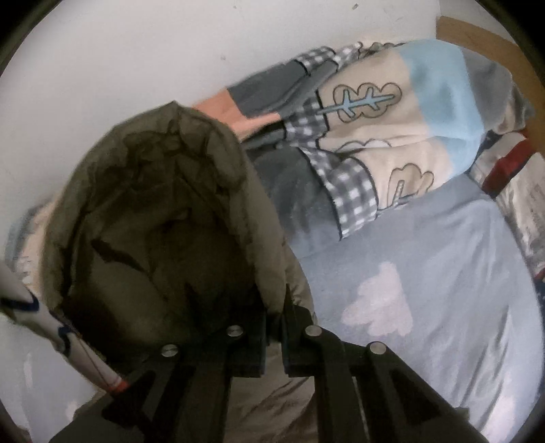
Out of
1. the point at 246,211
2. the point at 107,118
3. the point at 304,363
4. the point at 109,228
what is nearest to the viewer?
the point at 304,363

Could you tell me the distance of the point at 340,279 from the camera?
227 mm

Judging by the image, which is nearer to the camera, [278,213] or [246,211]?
[246,211]

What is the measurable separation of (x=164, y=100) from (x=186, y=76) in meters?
0.10

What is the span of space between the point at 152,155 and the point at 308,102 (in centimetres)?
21.6

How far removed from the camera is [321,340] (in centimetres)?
6.7

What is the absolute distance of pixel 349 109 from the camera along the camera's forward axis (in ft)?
0.70

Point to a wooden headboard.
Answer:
[476, 30]

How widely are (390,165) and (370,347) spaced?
0.21 meters

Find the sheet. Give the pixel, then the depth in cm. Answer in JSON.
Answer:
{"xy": [425, 273], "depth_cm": 20.2}

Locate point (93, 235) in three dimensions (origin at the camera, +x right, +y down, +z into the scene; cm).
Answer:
(-14.1, 0.1, 12.6)

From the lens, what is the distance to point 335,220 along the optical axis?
0.22 meters

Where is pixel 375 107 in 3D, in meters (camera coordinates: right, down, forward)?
(0.134, -0.158, 0.200)

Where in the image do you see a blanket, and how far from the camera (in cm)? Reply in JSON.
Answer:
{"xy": [391, 119], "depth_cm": 19.1}

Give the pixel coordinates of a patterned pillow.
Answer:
[511, 177]

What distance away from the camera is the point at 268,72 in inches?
9.77

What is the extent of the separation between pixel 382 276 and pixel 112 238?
0.28 metres

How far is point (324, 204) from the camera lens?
0.21 metres

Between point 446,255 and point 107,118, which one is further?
point 107,118

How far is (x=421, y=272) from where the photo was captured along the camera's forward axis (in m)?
0.20

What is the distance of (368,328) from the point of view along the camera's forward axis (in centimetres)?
19.3
